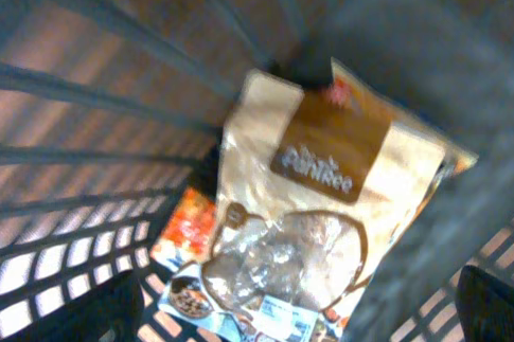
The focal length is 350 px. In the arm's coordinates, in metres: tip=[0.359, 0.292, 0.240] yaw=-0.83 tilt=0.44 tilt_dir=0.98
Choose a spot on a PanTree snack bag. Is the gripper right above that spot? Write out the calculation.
PanTree snack bag: at (330, 168)
Going straight down, the gripper lands at: (323, 204)
Gap right in the image ≈ 0.004 m
Gap up in the image ≈ 0.027 m
Image right, in the arm's axes = (cos(yaw), sin(yaw)) = (cos(-0.83), sin(-0.83)) = (0.675, -0.738)
Image up, in the arm's axes = (-sin(yaw), cos(yaw)) = (0.738, 0.675)
Move = gap right × image right + gap up × image up = 0.004 × (0.675, -0.738) + 0.027 × (0.738, 0.675) = (0.023, 0.015) m
Goal = tip + move = (0.359, 0.292) + (0.023, 0.015) = (0.382, 0.307) m
Distance to move = √(0.023² + 0.015²) = 0.027 m
Lined up (within 0.02 m)? 0.027 ≥ 0.02, so no
